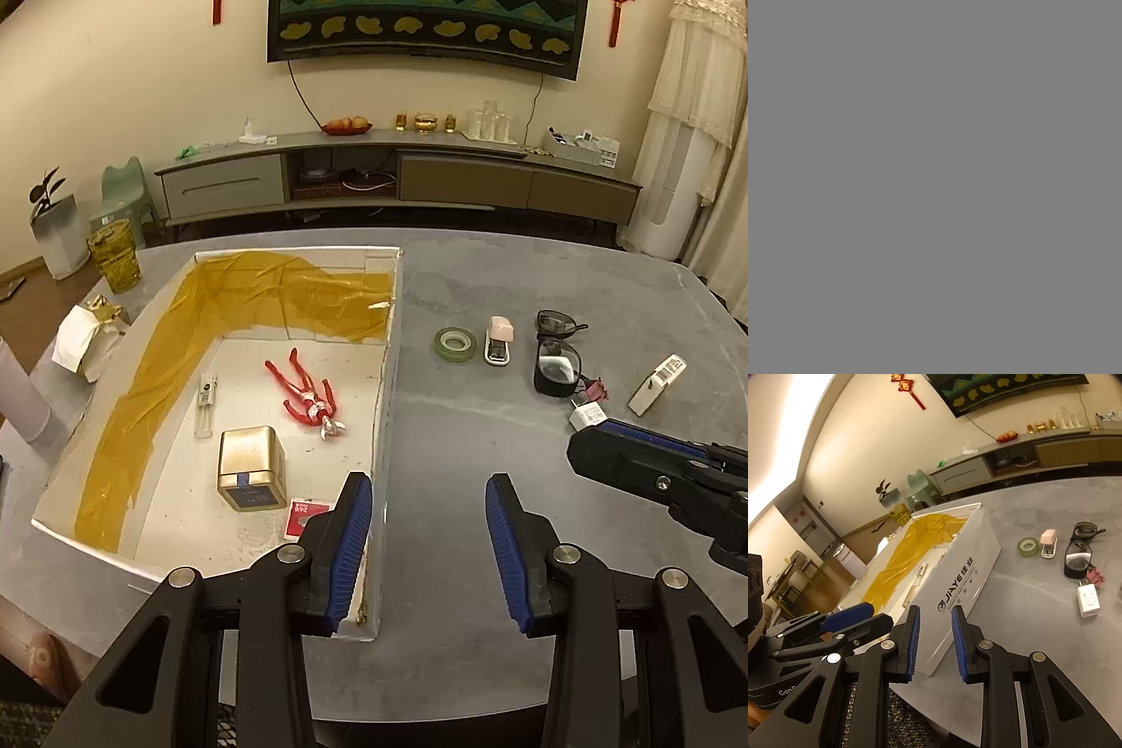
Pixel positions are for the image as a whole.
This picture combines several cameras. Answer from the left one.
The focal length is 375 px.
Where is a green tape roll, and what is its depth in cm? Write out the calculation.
Location: (455, 344)
Opposite edges: (432, 342), (477, 348)
Size in pixels = sqrt((477 - 432)^2 + (348 - 342)^2) = 45 px
Actual size: about 5.0 cm
Depth = focal length * actual size / size in pixels = 375 * 5.0 / 45 = 41.7 cm
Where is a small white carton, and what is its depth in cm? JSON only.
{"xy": [658, 384], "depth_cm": 34.0}
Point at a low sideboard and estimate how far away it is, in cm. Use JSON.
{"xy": [398, 175], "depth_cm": 138.5}
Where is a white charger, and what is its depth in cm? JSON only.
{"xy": [587, 416], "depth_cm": 34.4}
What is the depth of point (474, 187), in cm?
143.1
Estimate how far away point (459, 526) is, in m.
0.284
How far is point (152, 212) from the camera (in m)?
1.454
